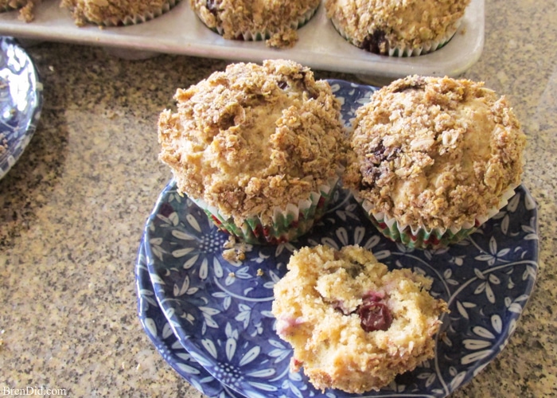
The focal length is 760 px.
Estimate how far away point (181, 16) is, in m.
0.412
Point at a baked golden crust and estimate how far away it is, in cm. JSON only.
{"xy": [254, 138], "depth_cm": 30.8}
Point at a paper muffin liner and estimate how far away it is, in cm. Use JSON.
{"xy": [427, 233], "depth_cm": 31.6}
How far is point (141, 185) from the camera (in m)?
0.387
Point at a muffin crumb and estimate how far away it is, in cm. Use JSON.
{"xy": [355, 318], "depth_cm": 29.5}
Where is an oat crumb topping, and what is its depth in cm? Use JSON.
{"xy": [435, 150], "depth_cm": 30.3}
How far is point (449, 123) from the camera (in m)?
0.304
